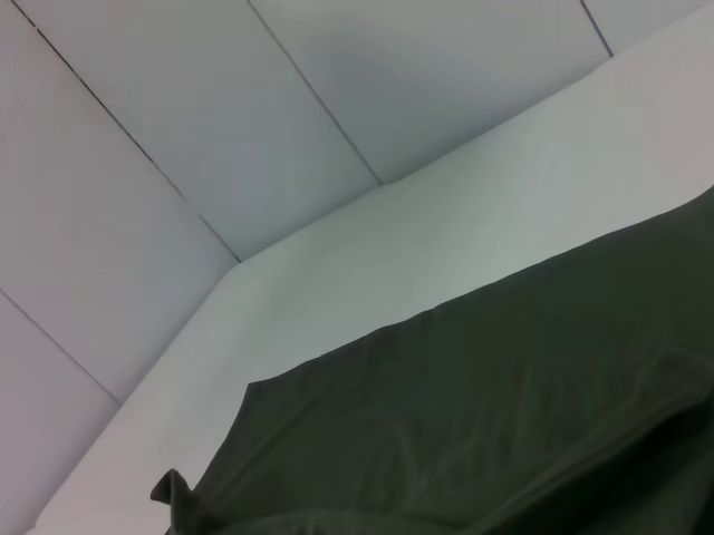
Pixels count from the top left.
1. What's the straight distance from pixel <510, 399> over to pixel <681, 455>? Answer in cm. Tell me briefly.
Roughly 13.5 cm.
2. What's the depth of pixel <20, 206> in this frame? Answer in cm. Tell me briefly.
105.1 cm.
3. closest to cam between pixel <681, 455> and pixel <144, 474>? Tell me briefly.
Pixel <681, 455>, I think.
4. How much distance separates the camera from pixel <154, 151>? Answer in cm. Answer in a sentence.
It's about 122.9 cm away.
